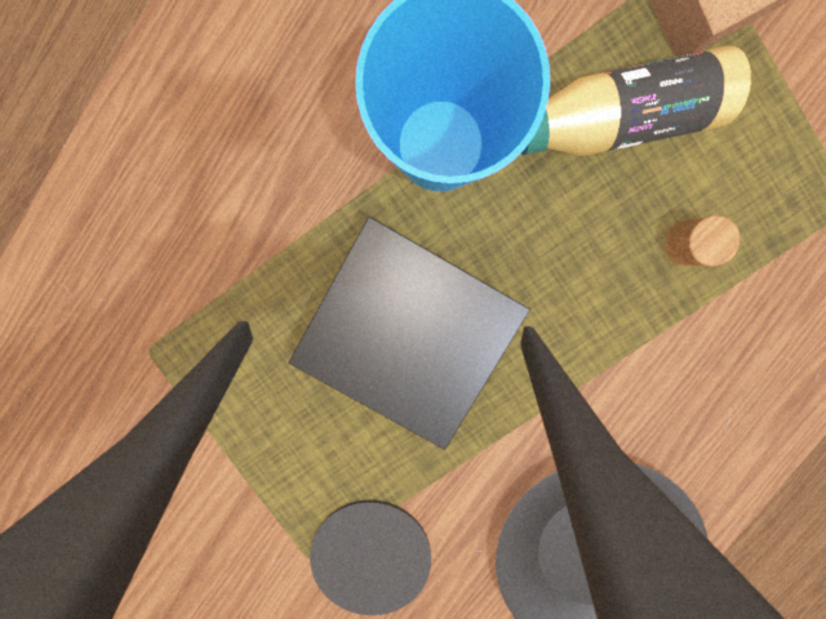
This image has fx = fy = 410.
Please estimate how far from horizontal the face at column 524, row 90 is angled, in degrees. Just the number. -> 82
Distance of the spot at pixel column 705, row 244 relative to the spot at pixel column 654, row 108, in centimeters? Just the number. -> 9.2
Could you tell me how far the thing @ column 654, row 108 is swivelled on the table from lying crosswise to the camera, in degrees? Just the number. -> 12
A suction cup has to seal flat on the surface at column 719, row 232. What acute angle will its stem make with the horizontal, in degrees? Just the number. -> 90
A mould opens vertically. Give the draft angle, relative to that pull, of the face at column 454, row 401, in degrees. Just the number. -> 90
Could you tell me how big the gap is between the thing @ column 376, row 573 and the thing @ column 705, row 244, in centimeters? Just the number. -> 27.0
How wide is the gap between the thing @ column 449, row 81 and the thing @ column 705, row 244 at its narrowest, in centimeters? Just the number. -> 13.7
